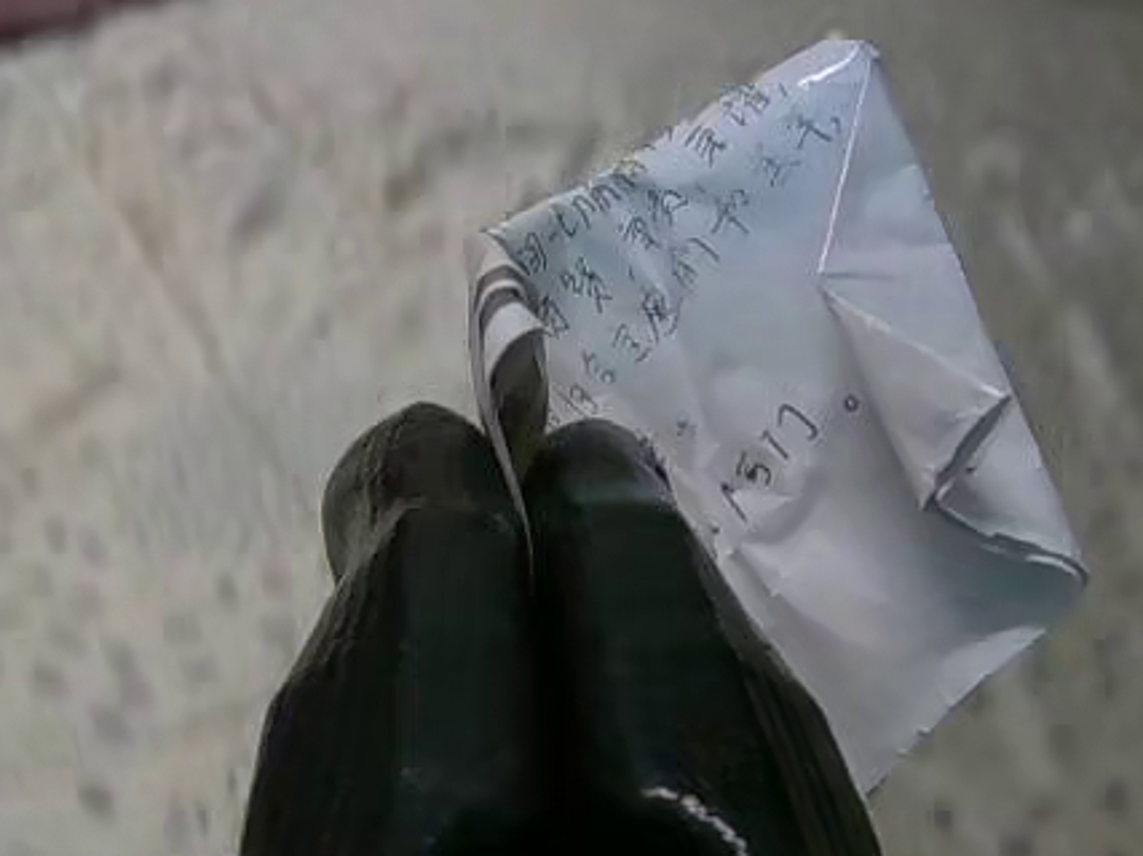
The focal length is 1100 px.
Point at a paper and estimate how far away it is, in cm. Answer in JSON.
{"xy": [750, 292], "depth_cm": 12.3}
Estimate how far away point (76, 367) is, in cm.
34.4
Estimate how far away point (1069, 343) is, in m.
0.455
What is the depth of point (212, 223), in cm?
43.7
